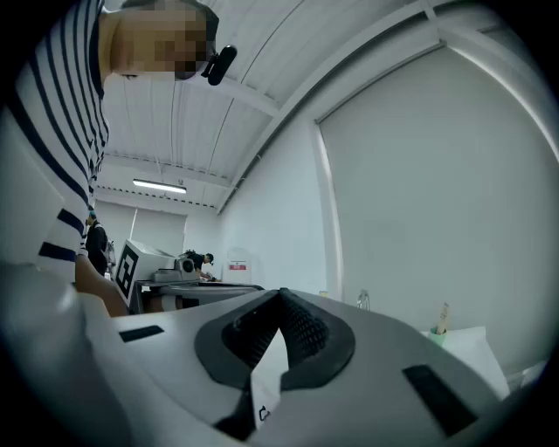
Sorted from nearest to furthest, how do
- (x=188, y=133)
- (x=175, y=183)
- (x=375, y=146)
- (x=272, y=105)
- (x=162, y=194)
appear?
1. (x=375, y=146)
2. (x=272, y=105)
3. (x=188, y=133)
4. (x=175, y=183)
5. (x=162, y=194)

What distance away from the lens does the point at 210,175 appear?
8.103 feet

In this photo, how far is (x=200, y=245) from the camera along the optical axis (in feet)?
11.832

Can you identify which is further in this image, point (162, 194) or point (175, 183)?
point (162, 194)

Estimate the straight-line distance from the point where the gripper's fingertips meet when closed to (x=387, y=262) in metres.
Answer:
0.752

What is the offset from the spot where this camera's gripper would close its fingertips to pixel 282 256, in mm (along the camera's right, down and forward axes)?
(26, 218, 960)

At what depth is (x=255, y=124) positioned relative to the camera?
60.01 inches

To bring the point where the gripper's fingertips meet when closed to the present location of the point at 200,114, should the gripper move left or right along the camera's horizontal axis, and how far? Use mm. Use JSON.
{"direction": "left", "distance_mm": 1022}

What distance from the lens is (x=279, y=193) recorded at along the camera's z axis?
126.4cm

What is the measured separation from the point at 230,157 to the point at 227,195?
106.9 cm

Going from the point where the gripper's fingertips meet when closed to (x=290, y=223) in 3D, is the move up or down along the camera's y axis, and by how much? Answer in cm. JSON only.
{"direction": "up", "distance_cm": 4.9}

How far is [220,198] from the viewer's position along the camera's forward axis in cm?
356.4

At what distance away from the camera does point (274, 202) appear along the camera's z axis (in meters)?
1.326

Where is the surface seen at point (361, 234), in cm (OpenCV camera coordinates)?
(49.0, 6.7, 72.6)

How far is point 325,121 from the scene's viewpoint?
1.106 metres

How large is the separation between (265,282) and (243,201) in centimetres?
150.0

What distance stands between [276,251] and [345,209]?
0.667m

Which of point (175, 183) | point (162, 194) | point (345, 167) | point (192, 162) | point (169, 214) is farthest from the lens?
point (169, 214)

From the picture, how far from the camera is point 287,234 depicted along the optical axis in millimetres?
1059

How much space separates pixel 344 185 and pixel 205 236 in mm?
4044

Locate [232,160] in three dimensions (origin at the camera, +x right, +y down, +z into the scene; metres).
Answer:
(-0.851, -1.135, 2.159)

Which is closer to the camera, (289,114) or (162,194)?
(289,114)

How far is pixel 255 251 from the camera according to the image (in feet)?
4.972

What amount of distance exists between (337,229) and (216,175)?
2628 mm

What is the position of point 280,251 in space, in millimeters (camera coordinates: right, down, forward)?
(5, 242, 1102)

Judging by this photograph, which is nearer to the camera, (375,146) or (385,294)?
(385,294)

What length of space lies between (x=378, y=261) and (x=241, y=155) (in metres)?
2.342
